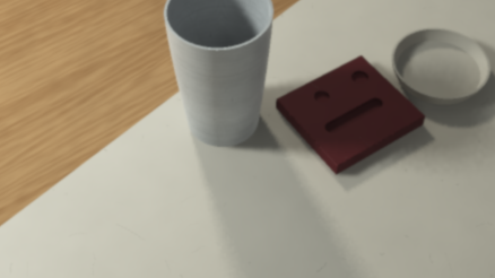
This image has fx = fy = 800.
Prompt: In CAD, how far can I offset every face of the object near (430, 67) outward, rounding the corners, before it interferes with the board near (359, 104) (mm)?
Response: About 8 mm

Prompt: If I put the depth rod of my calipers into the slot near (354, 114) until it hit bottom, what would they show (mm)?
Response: About 4 mm

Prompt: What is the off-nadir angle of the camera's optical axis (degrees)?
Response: About 38°

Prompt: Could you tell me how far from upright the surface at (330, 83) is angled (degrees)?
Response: About 90°

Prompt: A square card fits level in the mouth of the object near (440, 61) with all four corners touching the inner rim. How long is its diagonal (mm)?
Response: About 81 mm

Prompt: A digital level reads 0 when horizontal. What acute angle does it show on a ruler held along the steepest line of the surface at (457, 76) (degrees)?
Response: About 0°

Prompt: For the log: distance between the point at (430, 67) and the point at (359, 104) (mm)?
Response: About 85 mm

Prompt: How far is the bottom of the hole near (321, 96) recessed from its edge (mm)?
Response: About 3 mm

